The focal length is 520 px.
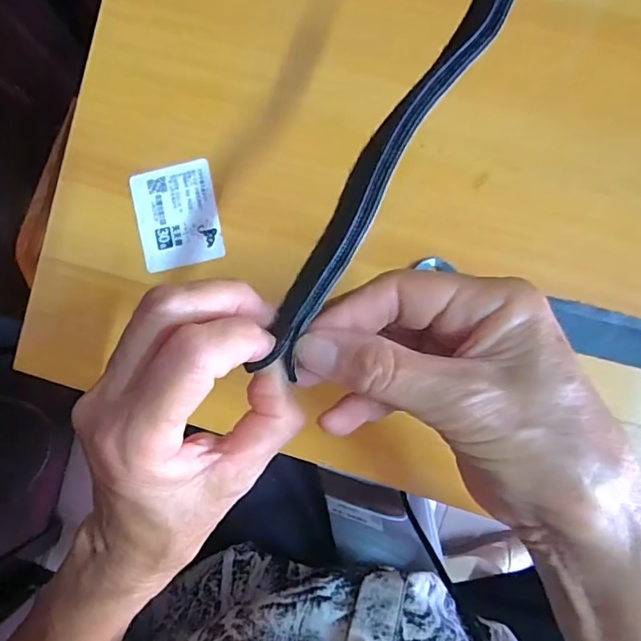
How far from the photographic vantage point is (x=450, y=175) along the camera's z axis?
1.064 feet

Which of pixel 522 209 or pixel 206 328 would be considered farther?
pixel 522 209

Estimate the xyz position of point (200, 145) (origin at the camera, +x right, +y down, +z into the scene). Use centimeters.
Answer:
(-7.4, -10.3, 32.4)

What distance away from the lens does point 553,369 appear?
181 millimetres

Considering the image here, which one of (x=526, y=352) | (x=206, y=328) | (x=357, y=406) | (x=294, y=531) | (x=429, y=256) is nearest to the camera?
(x=206, y=328)

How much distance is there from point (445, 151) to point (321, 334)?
0.603 ft

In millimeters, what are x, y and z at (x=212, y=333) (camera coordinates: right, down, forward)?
(-34, 5, 161)

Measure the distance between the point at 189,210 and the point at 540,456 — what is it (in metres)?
0.238

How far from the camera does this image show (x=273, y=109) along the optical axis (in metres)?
0.324

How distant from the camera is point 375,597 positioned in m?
0.297

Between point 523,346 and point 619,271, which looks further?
point 619,271

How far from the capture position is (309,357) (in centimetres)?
19.0

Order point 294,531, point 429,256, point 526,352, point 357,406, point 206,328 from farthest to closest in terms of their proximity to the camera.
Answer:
1. point 294,531
2. point 429,256
3. point 357,406
4. point 526,352
5. point 206,328

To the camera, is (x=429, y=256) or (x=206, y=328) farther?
(x=429, y=256)

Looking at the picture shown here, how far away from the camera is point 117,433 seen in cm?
15.8

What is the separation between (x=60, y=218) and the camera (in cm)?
32.1

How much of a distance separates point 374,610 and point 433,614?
35 millimetres

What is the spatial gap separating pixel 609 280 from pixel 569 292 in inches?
0.81

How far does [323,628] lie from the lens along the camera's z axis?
0.270m

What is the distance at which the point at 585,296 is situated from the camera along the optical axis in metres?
0.322

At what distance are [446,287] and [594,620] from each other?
0.456 feet

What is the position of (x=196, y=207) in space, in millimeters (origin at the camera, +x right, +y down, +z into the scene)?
(-77, -67, 321)

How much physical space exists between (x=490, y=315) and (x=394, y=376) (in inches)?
1.61
